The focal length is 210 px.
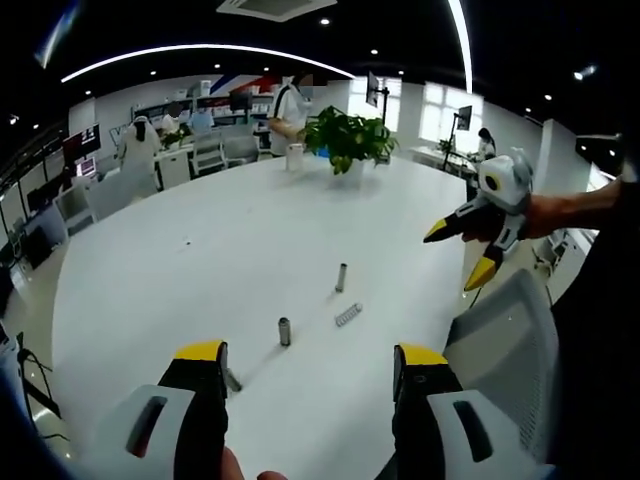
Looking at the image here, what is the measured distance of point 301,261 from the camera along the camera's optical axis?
44.1 centimetres

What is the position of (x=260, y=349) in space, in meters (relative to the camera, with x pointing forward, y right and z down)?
(0.272, -0.078, 0.143)

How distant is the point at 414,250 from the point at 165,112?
5.795 m

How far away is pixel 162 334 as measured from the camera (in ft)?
0.863

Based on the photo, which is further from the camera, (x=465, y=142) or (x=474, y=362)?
(x=465, y=142)

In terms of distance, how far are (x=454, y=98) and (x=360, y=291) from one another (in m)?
5.672

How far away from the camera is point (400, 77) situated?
12.543ft

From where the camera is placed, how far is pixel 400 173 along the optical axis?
1.189m

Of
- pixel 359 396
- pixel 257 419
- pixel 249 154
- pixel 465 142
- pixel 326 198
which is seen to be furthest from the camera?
pixel 465 142

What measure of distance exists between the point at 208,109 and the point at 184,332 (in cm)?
577.4

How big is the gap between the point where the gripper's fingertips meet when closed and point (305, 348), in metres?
0.184

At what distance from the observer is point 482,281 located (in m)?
0.187

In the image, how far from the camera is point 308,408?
206 millimetres

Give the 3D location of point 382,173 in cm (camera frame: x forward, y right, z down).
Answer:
(111.8, 39.1, -43.8)

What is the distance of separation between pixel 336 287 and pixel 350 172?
59.3 centimetres

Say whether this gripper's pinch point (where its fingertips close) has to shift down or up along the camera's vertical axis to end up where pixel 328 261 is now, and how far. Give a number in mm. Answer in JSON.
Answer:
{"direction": "up", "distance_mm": 33}

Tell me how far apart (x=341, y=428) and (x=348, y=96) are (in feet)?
21.387

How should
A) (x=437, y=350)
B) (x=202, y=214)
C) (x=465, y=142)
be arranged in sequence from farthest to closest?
(x=465, y=142) → (x=202, y=214) → (x=437, y=350)

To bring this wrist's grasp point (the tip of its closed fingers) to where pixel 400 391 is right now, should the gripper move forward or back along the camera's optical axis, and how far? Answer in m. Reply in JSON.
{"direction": "back", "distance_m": 0.042}

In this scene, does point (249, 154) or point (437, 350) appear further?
point (249, 154)

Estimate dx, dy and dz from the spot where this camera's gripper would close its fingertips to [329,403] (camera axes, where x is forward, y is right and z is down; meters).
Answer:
(0.096, 0.015, 0.133)

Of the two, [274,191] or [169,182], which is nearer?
[274,191]

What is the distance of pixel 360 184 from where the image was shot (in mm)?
892

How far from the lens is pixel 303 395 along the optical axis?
220 mm

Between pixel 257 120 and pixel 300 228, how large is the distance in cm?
540.7

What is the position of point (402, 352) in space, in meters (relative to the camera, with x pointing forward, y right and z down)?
(0.093, 0.045, 0.053)

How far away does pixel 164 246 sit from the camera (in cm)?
46.0
